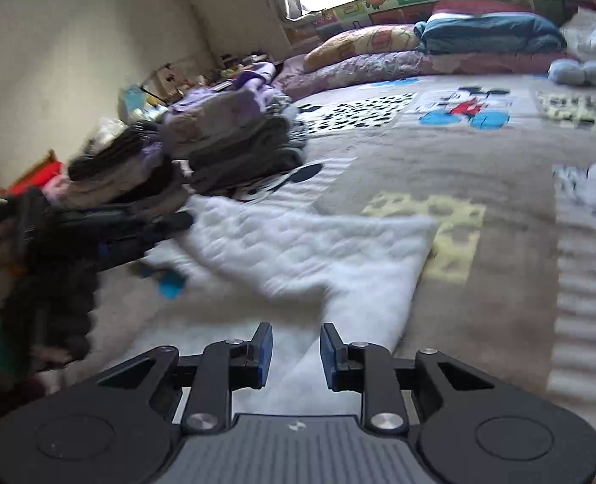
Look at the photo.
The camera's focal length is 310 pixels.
- In terms of distance from the camera, does pixel (x=411, y=28) exceed pixel (x=285, y=156)?
- yes
- Next: depth of pixel (x=138, y=100) minus depth of pixel (x=506, y=303).
- Close to 146.8 centimetres.
- Which sits further from the lens, pixel (x=265, y=167) or pixel (x=417, y=322)?
- Pixel (x=265, y=167) is the farther one.
